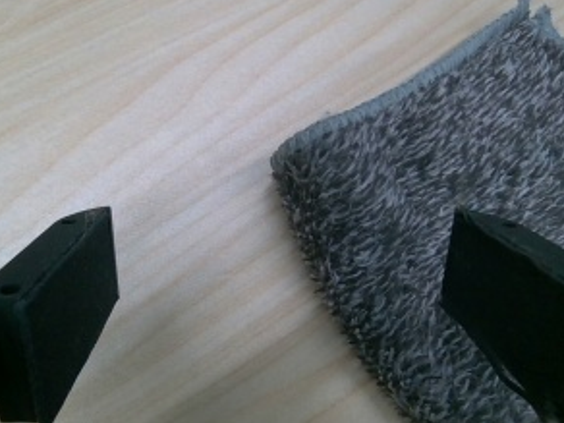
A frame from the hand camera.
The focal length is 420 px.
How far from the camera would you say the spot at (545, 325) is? Roughly 7.2 cm from the viewpoint.
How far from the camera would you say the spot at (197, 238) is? Roughly 12.8 cm from the viewpoint.
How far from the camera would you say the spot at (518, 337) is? Roughly 7.8 cm from the viewpoint.
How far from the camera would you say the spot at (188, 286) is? Roughly 12.2 cm from the viewpoint.
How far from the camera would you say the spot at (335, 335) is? Roughly 12.4 cm from the viewpoint.
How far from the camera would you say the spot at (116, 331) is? Roughly 11.4 cm from the viewpoint.
